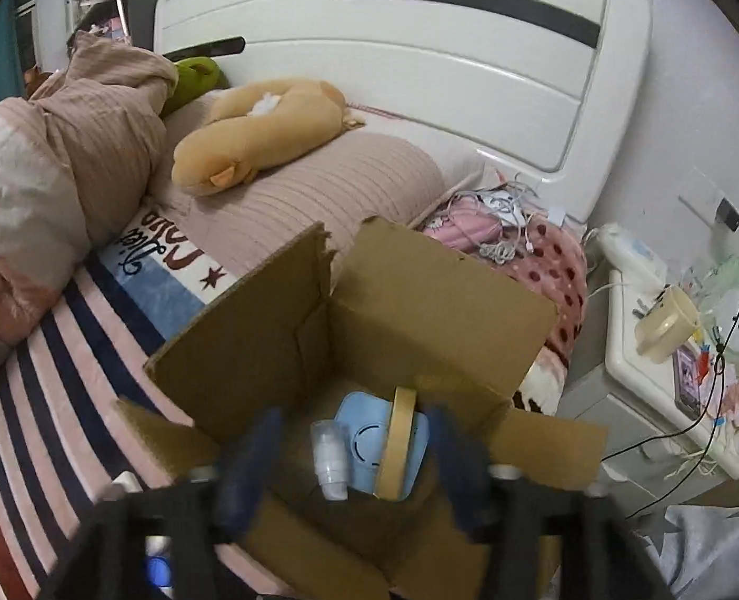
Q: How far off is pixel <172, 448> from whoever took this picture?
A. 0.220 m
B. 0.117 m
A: B.
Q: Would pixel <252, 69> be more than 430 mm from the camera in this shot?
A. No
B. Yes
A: B.
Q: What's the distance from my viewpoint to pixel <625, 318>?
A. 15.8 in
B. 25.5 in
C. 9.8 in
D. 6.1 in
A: A.
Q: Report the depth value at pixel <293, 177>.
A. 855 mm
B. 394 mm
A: B.
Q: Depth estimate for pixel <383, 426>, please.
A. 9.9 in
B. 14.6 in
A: A.
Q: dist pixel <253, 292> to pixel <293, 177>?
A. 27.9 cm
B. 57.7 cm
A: A.
